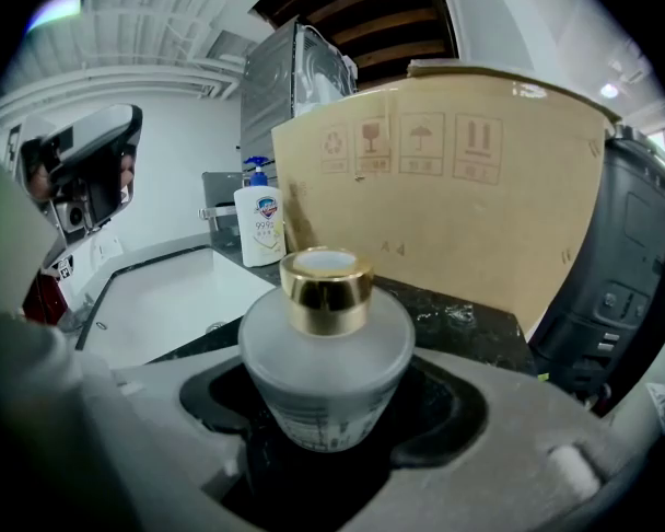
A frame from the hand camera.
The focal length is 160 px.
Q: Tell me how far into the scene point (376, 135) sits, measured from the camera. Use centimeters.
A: 16.5 centimeters
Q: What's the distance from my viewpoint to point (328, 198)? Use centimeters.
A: 25.9 centimeters
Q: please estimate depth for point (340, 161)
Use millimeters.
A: 213 millimeters
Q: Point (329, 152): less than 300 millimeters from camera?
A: Yes
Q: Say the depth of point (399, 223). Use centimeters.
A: 20.3 centimeters
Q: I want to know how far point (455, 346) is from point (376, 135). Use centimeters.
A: 24.2 centimeters
